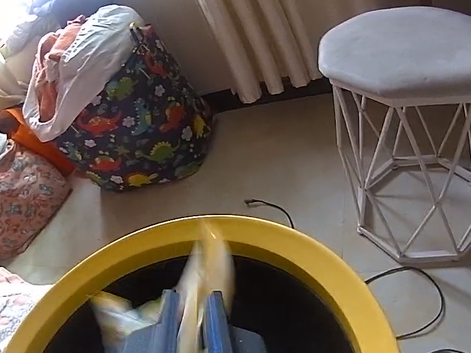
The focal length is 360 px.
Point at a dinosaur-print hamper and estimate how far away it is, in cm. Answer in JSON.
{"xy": [143, 131], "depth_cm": 109.8}
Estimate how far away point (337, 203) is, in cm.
88.8
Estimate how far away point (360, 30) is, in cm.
54.3
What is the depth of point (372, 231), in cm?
76.7
